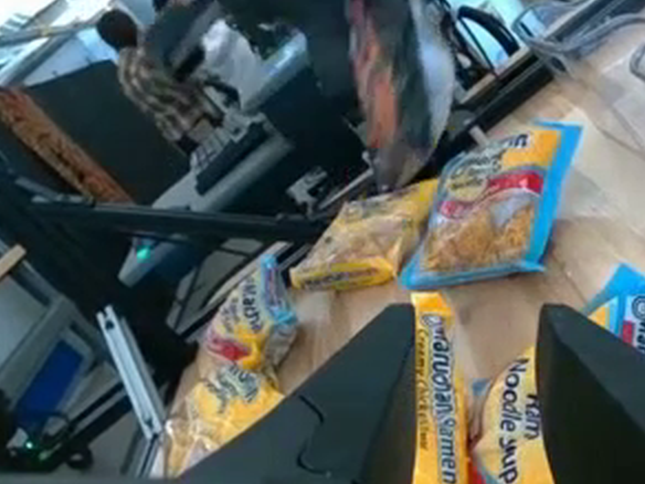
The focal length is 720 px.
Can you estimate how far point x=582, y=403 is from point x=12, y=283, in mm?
3879 mm.

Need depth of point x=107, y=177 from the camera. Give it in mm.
3690 mm.

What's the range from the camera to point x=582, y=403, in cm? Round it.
8 cm.

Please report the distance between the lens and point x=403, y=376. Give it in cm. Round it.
8 cm.

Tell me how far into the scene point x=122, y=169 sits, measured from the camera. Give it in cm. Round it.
371 cm.

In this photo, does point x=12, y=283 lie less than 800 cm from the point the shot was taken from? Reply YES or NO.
YES.

